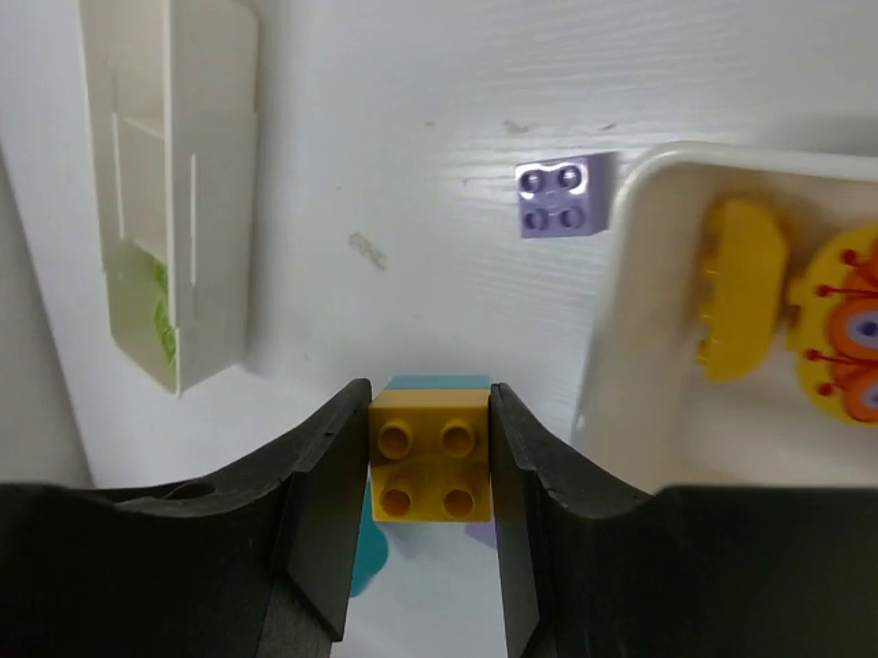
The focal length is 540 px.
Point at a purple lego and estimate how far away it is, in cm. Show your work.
Location: (565, 192)
Edge pixels: (564, 158), (572, 235)
Size in the image = √((572 - 564)² + (235 - 158)²) = 77 px
Physical size ≈ 3.1 cm
Distance from the camera = focal length × physical size / size in the image = 540 × 3.1 / 77 = 21.7 cm
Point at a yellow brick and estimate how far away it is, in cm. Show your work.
Location: (428, 435)
Edge pixels: (430, 390), (430, 520)
Size in the image = 520 - 390 = 130 px
Physical size ≈ 3.4 cm
Distance from the camera = focal length × physical size / size in the image = 540 × 3.4 / 130 = 14.1 cm
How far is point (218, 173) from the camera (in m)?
0.32
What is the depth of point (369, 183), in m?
0.30
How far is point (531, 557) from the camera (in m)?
0.07
